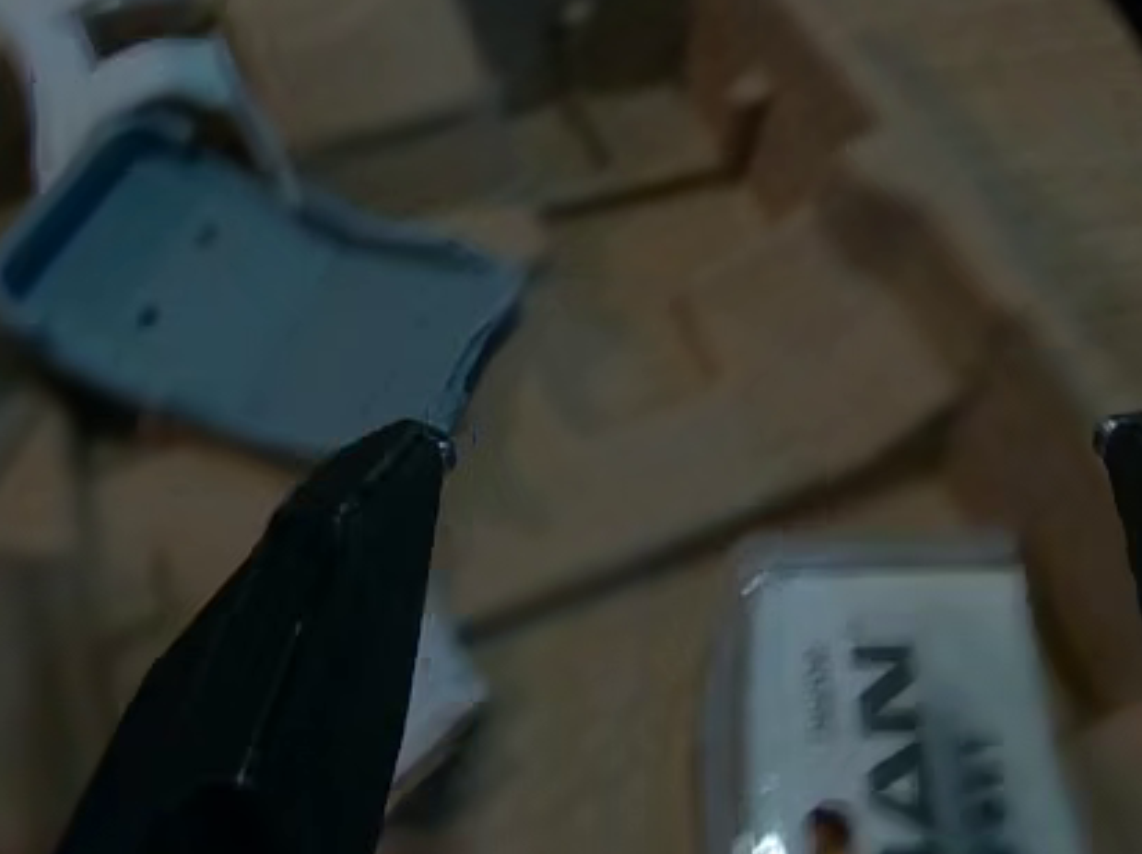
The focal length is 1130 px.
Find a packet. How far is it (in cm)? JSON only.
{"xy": [913, 775], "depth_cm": 15.3}
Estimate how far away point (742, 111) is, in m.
0.232
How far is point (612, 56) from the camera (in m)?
0.248
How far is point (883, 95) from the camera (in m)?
0.206
